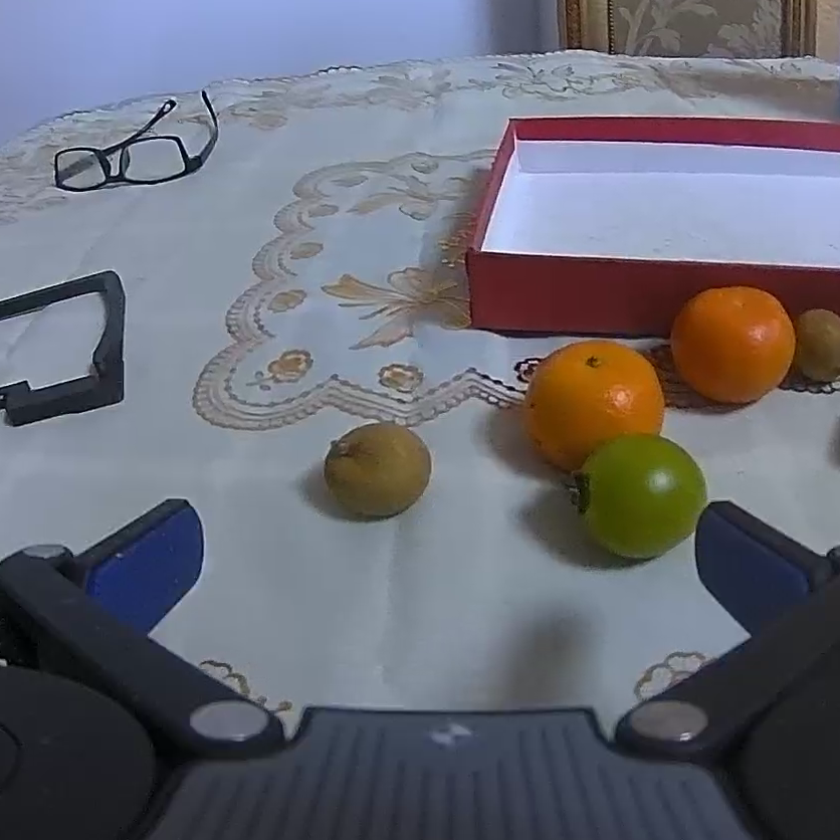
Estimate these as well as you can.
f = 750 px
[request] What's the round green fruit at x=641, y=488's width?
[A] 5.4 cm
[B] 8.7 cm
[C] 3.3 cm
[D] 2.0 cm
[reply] [C] 3.3 cm
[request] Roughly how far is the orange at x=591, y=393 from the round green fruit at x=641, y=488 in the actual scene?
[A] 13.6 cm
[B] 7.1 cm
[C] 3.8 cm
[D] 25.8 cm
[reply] [C] 3.8 cm
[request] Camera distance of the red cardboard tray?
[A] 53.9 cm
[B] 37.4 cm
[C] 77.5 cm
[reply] [B] 37.4 cm
